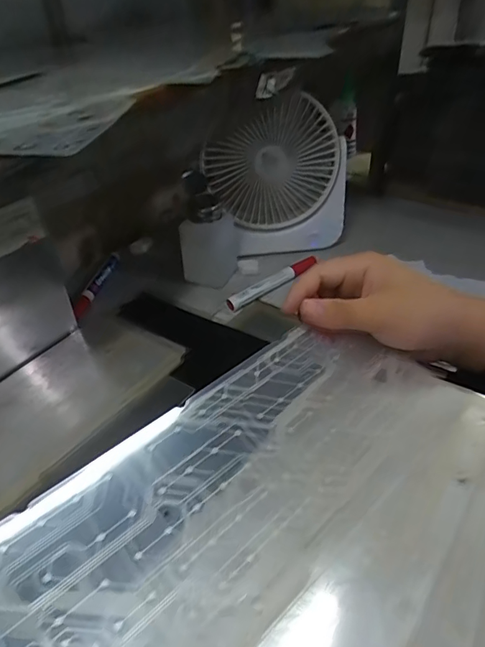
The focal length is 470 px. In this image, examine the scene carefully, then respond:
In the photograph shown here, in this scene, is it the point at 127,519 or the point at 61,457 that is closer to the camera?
the point at 127,519

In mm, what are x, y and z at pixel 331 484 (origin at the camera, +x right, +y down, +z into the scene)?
(52, 94, 273)

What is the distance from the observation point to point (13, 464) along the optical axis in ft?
1.225

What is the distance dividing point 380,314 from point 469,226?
44.0cm

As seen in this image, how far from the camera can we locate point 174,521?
0.249 metres

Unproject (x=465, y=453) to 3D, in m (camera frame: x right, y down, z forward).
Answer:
(0.139, 0.081, 0.290)

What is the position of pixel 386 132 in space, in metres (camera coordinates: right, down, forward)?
(0.261, -0.345, 0.846)

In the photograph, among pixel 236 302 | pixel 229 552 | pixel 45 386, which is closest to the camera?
pixel 229 552

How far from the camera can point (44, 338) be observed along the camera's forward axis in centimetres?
47.8

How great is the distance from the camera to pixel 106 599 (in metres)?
0.221

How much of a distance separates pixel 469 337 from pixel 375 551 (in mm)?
171

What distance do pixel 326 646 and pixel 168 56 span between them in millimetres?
831

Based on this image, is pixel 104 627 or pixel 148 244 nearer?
pixel 104 627

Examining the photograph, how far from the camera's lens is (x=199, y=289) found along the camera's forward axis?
1.905 feet

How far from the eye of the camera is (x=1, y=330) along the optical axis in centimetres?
44.3

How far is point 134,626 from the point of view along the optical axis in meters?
0.216

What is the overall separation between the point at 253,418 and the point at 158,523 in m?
0.084

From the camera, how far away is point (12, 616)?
0.691ft

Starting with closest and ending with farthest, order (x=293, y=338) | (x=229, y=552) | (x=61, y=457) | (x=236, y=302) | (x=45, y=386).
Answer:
(x=229, y=552)
(x=293, y=338)
(x=61, y=457)
(x=45, y=386)
(x=236, y=302)

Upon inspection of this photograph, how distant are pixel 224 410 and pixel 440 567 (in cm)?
14.4

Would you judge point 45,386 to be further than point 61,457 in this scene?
Yes

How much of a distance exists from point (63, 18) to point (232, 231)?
1.001 feet

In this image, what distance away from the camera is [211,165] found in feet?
1.878
